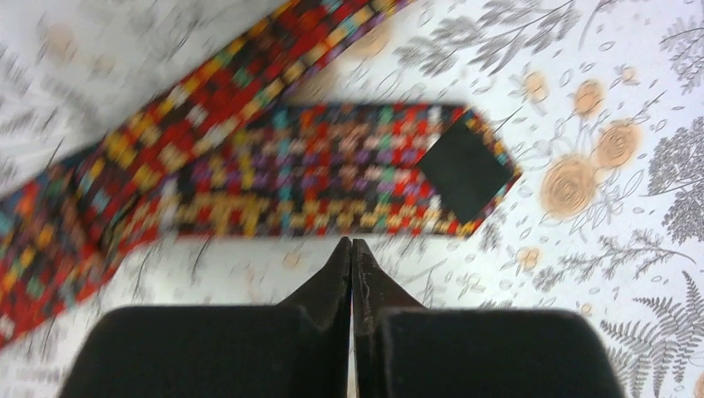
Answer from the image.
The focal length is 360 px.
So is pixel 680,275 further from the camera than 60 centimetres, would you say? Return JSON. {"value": false}
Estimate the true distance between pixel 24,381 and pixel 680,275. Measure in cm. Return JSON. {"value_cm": 42.7}
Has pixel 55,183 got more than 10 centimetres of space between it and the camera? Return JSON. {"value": true}
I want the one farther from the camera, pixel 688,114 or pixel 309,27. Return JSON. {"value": "pixel 688,114"}
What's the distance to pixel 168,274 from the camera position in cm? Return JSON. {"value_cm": 19.5}
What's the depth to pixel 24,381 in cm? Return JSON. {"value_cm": 19.3}
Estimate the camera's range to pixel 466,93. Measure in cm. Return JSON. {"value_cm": 20.2}
